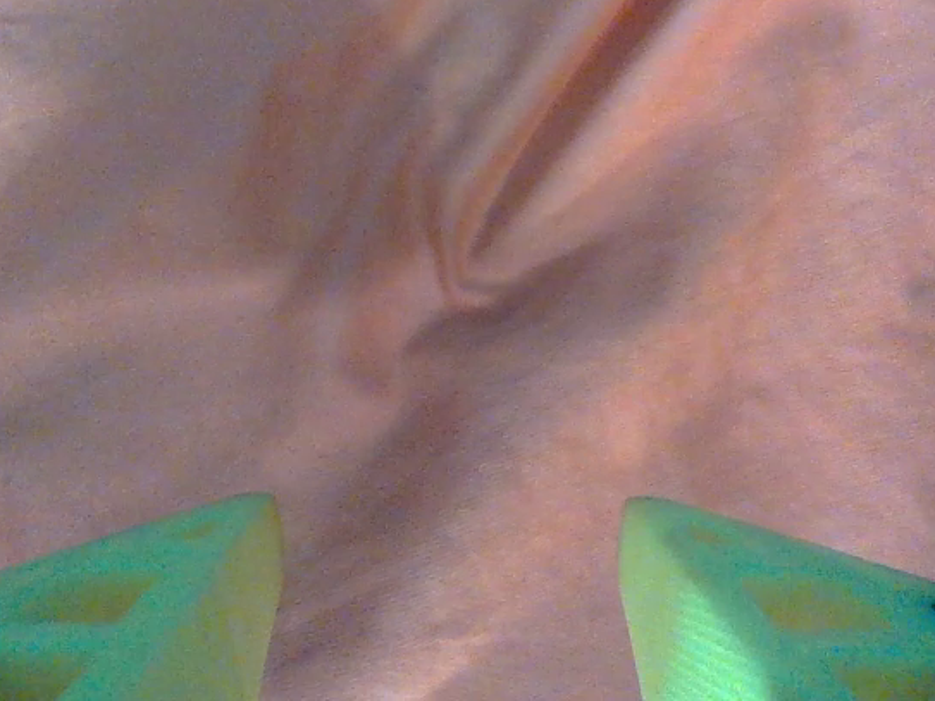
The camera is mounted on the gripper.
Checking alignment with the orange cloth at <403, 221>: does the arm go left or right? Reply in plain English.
Horizontally, the orange cloth at <403, 221> is offset from the gripper to the left.
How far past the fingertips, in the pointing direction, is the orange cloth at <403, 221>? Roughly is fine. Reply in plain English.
The axial distance from the jaws to the orange cloth at <403, 221> is 0.10 m.
